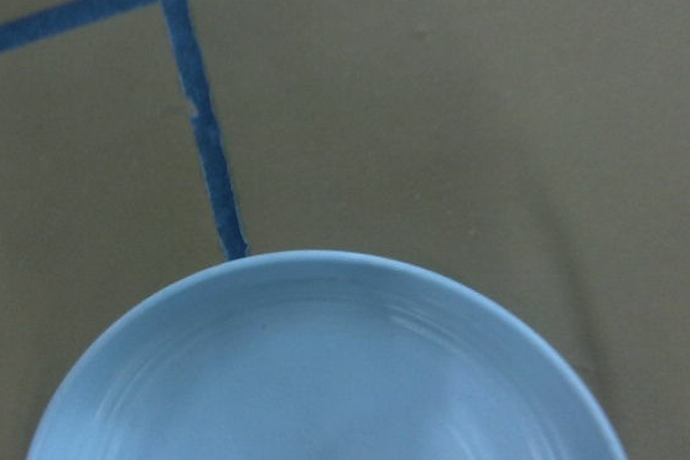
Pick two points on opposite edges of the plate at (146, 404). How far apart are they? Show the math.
Physical size ≈ 16.2 cm
Opposite edges: (57, 389), (587, 389)
Size in the image = 587 - 57 = 530 px
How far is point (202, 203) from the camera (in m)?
0.203
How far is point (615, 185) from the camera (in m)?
0.186
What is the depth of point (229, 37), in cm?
19.9
